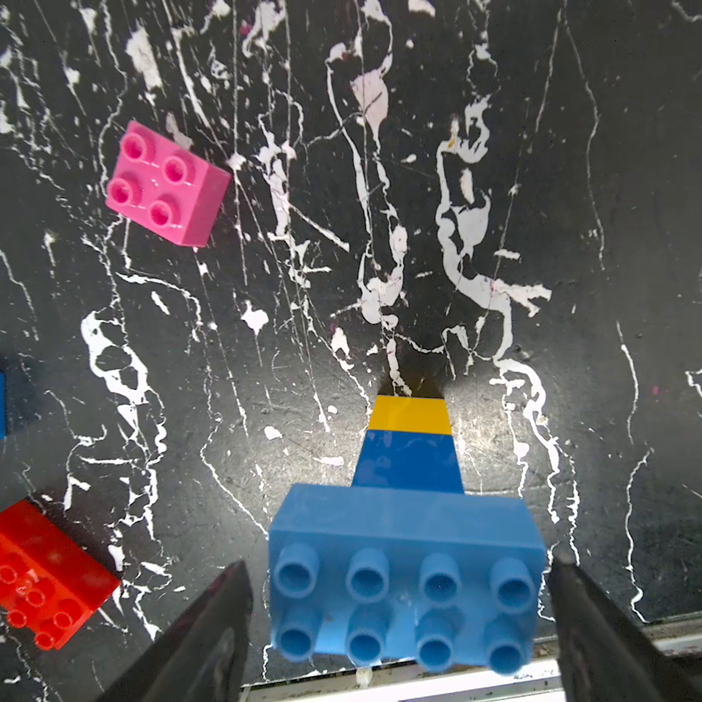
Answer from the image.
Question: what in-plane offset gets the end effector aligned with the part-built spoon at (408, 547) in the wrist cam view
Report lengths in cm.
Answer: The move is 0.0 centimetres left and 2.1 centimetres up.

